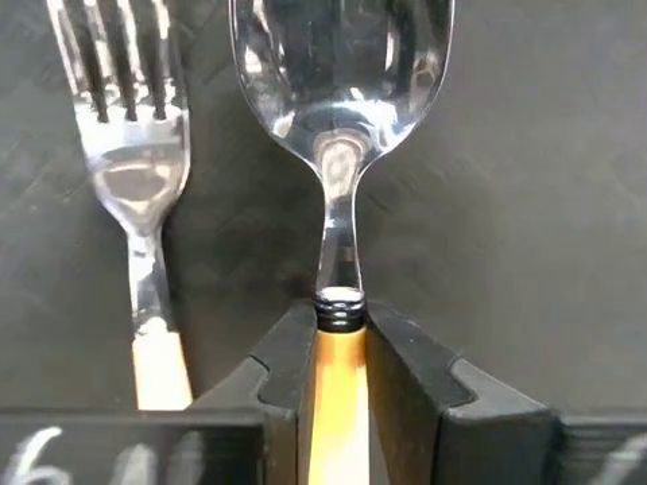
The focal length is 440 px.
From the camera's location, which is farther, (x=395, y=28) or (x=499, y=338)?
(x=499, y=338)

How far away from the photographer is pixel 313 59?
0.086 meters

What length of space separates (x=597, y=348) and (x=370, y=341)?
82 millimetres

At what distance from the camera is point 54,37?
0.090 meters

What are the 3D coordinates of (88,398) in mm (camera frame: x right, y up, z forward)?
(-61, -40, 109)

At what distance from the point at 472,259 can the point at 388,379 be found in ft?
0.167

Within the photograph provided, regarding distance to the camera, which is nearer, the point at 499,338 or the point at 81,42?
the point at 81,42

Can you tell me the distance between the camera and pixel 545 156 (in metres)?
0.115

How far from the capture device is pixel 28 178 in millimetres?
95

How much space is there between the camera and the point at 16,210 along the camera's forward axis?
0.317ft

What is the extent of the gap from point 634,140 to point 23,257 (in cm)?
15.7

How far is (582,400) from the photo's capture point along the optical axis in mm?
136

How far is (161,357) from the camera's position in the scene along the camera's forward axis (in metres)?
0.101

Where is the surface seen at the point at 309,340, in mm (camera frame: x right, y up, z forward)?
(-3, -18, 82)

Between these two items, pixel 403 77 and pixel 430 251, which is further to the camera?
pixel 430 251

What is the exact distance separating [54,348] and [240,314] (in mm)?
47

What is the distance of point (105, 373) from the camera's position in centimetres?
10.9

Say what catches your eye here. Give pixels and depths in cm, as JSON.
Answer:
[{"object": "tray", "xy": [570, 202], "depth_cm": 12.0}, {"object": "spoon", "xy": [341, 81], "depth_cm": 8.7}, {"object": "fork", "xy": [132, 162], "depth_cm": 9.4}]
